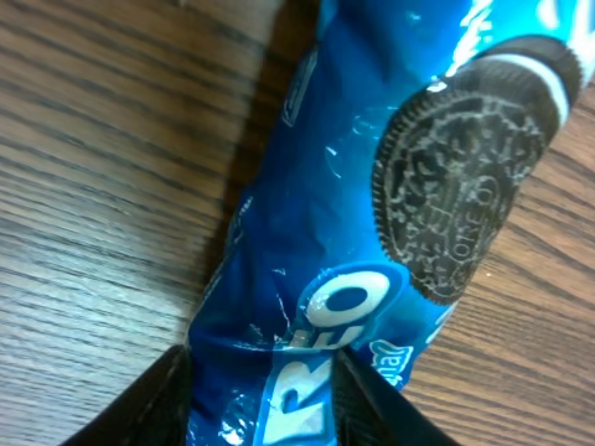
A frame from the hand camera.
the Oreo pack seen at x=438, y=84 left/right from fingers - Right by 2.9 centimetres.
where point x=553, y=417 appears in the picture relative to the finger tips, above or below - Below.
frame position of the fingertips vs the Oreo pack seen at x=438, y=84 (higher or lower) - Lower.
